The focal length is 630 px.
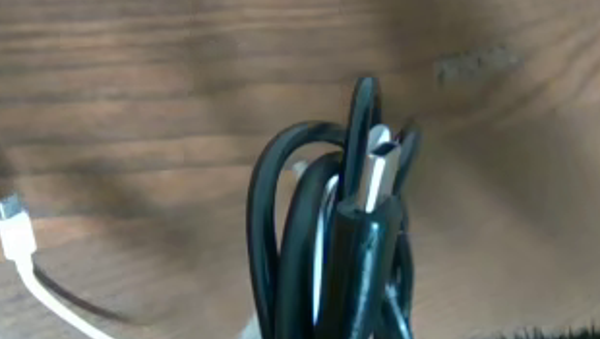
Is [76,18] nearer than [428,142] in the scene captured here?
Yes

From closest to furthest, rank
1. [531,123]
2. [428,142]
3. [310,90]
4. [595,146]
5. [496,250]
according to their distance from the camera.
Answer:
[310,90], [428,142], [496,250], [531,123], [595,146]

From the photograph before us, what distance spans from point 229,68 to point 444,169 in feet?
0.503

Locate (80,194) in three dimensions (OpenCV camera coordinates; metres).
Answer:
(-0.093, 0.011, 0.267)

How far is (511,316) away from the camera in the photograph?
1.350ft

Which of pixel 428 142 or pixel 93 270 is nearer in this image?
pixel 93 270

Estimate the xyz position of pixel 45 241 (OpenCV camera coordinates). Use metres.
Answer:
(-0.104, 0.029, 0.257)

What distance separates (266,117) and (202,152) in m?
0.041

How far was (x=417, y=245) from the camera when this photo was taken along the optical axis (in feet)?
1.214

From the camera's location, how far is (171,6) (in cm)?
30.0

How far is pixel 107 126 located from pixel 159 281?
7.2 centimetres

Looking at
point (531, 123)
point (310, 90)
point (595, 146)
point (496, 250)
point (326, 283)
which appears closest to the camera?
point (326, 283)

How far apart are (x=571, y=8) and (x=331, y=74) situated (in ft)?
0.807

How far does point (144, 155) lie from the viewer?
284 mm

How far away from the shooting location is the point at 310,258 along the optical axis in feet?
0.328

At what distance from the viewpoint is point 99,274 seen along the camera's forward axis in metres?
0.268

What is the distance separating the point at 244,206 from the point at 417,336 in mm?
136

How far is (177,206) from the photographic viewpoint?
290mm

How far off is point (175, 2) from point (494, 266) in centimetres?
25.7

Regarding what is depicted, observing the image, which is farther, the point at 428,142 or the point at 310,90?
the point at 428,142

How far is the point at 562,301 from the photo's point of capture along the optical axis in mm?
444

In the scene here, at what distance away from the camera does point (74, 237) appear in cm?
26.3

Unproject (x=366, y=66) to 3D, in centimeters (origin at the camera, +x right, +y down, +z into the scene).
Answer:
(3.8, -5.8, 36.3)
